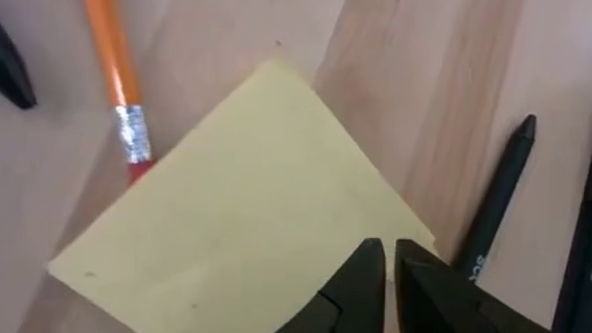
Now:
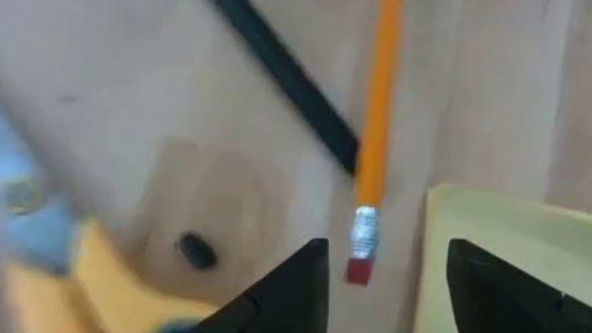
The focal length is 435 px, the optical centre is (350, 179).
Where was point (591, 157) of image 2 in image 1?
[363, 111]
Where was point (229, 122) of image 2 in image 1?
out of view
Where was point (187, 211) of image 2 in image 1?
out of view
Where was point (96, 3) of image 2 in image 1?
out of view
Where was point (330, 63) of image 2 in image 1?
out of view
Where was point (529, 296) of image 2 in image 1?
on the gripper
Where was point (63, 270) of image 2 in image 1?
out of view
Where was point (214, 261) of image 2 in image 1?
out of view
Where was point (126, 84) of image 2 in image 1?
out of view
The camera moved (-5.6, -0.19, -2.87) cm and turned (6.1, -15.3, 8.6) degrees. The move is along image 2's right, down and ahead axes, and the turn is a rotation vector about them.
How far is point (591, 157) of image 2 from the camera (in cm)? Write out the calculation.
Match in image 1: (363, 111)
Lens distortion: small
With the camera's turn undone = (363, 111) rotated by (-6.1, 15.3, -8.6) degrees = (475, 146)
Shift in x = 475 - 591 = -116 px
Pixels from centre = 475 - 350 = 125 px
Depth = (focal length * move right - pixels from centre * move ahead) / shift = (435 * (-5.6) - 125 * (-2.87)) / (-116) = (-2436 - (-358.75)) / (-116) = -2077.25 / (-116) = 17.9 cm
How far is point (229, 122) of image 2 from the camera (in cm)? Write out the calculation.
Match in image 1: out of view, so can't triangulate
Estimated depth: about 14.3 cm
